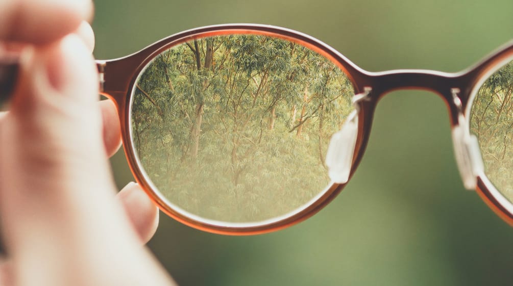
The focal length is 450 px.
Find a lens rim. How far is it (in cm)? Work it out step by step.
Location: (216, 223)
Endpoints: (216, 231), (250, 24)
Apparent size = sqrt((250 - 216)**2 + (231 - 24)**2) = 210 px
Physical size ~ 4.4 cm
Distance = focal length * physical size / apparent size = 450 * 4.4 / 210 = 9.4 cm
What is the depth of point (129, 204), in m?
0.097
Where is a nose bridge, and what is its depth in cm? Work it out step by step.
Location: (417, 83)
Endpoints: (370, 78), (460, 88)
Apparent size = sqrt((460 - 370)**2 + (88 - 78)**2) = 91 px
Physical size ~ 1.8 cm
Distance = focal length * physical size / apparent size = 450 * 1.8 / 91 = 8.9 cm
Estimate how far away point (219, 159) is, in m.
0.102
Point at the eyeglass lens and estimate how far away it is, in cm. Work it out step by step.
Location: (238, 125)
Endpoints: (131, 138), (351, 109)
Apparent size = sqrt((351 - 131)**2 + (138 - 109)**2) = 222 px
Physical size ~ 4.9 cm
Distance = focal length * physical size / apparent size = 450 * 4.9 / 222 = 9.9 cm
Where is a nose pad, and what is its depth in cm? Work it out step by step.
Location: (467, 154)
Endpoints: (459, 114), (474, 189)
Apparent size = sqrt((474 - 459)**2 + (189 - 114)**2) = 76 px
Physical size ~ 1.5 cm
Distance = focal length * physical size / apparent size = 450 * 1.5 / 76 = 8.9 cm
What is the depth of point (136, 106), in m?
0.094
